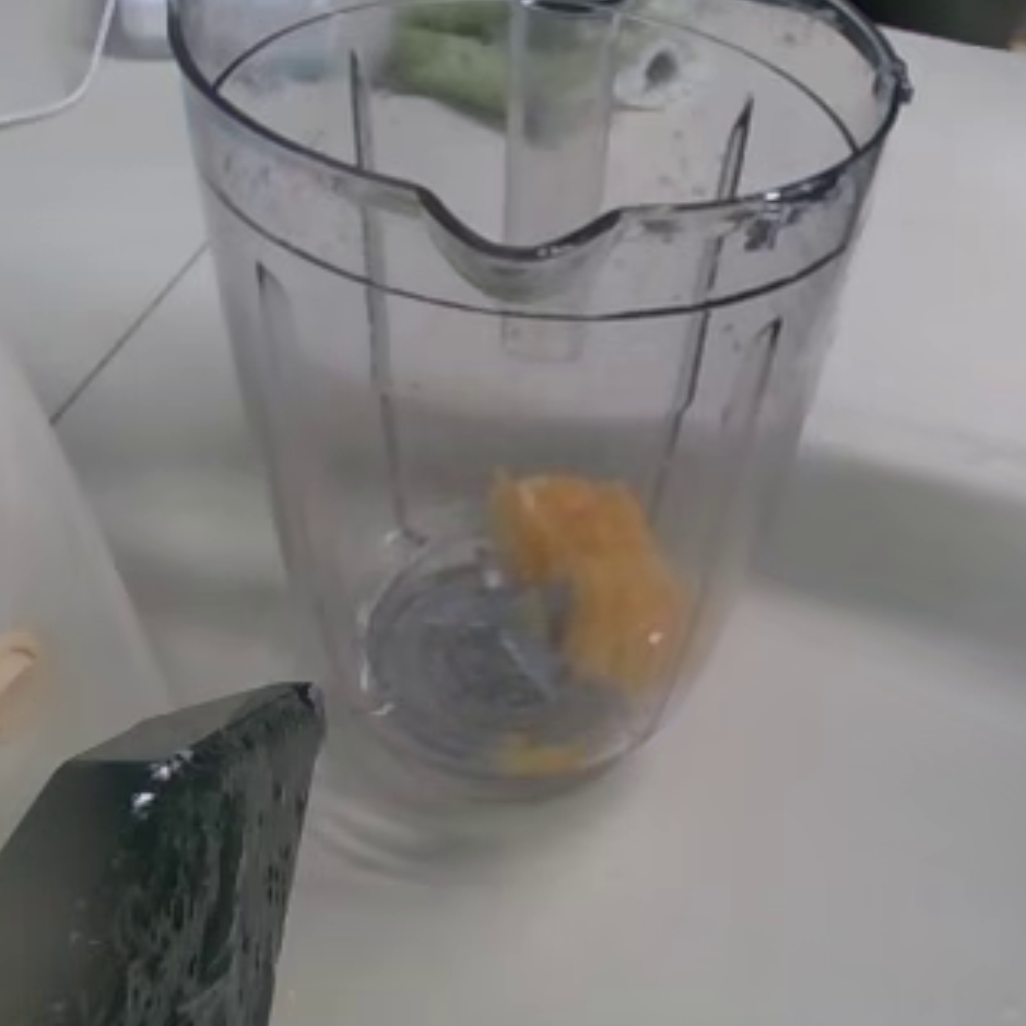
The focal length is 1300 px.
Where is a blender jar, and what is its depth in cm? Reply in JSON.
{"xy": [542, 145], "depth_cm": 29.1}
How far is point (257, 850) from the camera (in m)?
0.09
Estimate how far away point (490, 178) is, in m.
0.30
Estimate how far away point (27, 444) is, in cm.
23.9
